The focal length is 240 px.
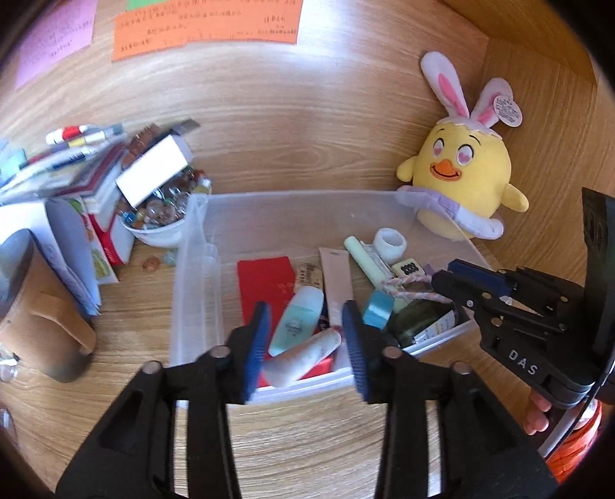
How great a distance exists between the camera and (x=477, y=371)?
0.565ft

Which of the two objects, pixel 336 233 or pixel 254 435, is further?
pixel 336 233

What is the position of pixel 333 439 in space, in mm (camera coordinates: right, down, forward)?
(19, 141, 131)

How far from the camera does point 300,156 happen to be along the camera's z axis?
0.978ft

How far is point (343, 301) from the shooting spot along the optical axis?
0.654ft

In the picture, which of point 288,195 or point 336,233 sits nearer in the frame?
point 288,195

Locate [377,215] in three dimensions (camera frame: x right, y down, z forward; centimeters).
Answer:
(7.8, -3.7, 25.4)

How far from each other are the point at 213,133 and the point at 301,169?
128 mm

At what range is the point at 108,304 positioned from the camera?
17.3cm

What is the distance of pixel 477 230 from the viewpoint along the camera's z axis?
228mm

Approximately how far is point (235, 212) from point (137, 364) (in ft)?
0.540

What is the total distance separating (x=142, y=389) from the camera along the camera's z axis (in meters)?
0.051

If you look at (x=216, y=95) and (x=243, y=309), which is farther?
(x=216, y=95)

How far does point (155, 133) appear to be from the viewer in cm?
17.1

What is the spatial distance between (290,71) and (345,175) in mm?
176

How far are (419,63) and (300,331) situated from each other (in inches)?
14.34

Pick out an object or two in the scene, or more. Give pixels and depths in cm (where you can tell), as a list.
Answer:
- red cap [338,331]
- brown mug [34,314]
- yellow plush chick [462,184]: 23.9 cm
- clear plastic bin [192,292]

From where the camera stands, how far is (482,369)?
0.569 ft
